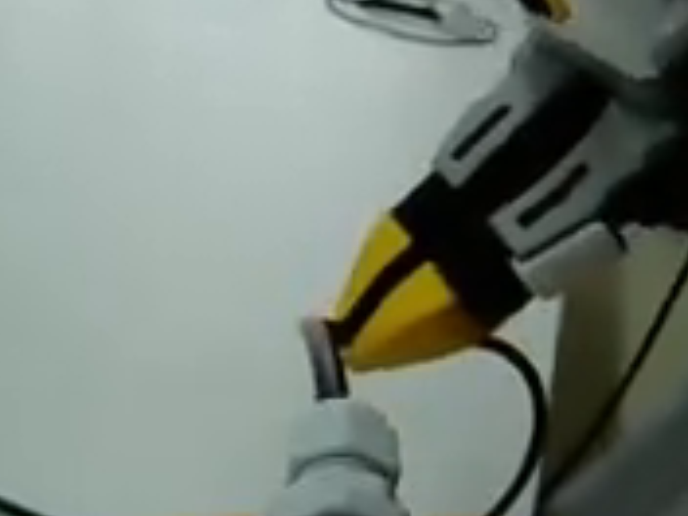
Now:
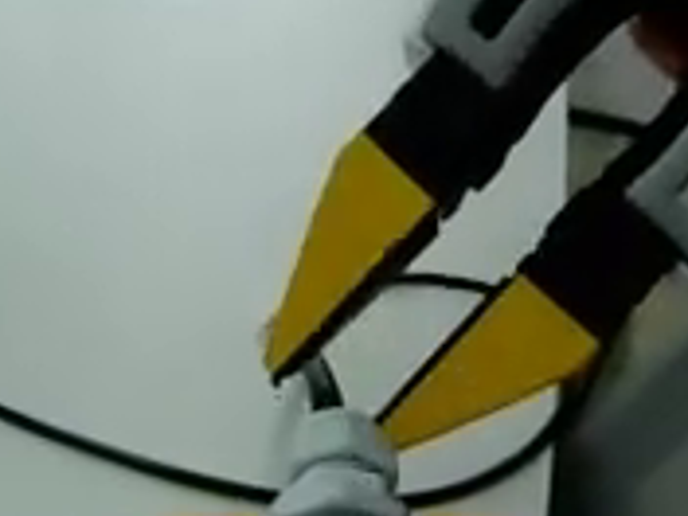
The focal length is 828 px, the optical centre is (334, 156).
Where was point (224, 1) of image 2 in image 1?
[247, 62]
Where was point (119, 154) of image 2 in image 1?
[136, 205]
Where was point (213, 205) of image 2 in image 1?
[223, 263]
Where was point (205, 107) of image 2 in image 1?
[221, 166]
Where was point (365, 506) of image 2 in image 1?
moved
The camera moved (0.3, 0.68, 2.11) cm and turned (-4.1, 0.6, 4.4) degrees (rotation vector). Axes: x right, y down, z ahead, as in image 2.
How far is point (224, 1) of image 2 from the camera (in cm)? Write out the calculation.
In image 1: (247, 62)
Lens distortion: small
Without the rotation = (247, 62) rotated by (4.1, -0.6, -4.4) degrees = (228, 9)
Parallax in y = 9 - 1 = 8 px, too small to triangulate
Depth: about 91.7 cm
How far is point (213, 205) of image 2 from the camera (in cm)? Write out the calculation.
In image 1: (223, 263)
Lens distortion: small
Without the rotation = (223, 263) rotated by (4.1, -0.6, -4.4) degrees = (221, 212)
Parallax in x = 221 - 213 = 8 px, too small to triangulate
Depth: about 54.7 cm
